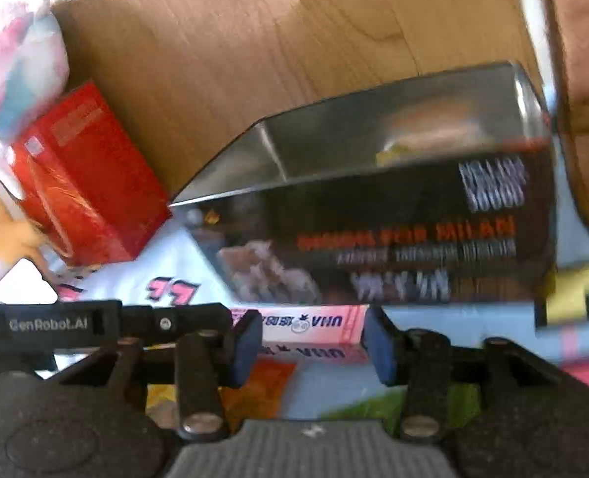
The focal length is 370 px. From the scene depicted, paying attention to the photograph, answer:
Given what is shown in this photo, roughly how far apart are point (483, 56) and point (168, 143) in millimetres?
346

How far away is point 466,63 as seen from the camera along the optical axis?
0.234 metres

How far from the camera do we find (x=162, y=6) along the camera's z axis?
28.1cm

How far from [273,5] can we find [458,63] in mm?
152

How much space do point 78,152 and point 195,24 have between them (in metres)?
0.181

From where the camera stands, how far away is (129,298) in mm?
321

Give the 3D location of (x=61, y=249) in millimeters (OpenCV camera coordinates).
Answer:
(-313, 15, 422)

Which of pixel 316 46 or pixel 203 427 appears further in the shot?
pixel 316 46

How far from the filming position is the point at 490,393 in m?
0.064

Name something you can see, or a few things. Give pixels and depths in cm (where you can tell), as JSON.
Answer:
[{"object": "orange packet", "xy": [261, 387], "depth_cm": 17.7}, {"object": "pink-and-blue plush", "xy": [19, 67], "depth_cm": 26.9}, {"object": "long pink snack box", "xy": [305, 328]}, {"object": "red box", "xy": [83, 181], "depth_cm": 34.4}]

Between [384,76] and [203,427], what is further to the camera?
[384,76]

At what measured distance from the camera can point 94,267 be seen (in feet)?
1.394

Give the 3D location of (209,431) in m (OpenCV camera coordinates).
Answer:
(-0.015, 0.034, 0.057)

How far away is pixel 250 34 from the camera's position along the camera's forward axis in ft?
0.912

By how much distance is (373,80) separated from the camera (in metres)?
0.276

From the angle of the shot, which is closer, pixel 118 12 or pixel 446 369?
pixel 446 369

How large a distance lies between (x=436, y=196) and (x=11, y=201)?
1.779ft

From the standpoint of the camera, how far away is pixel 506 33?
0.202m
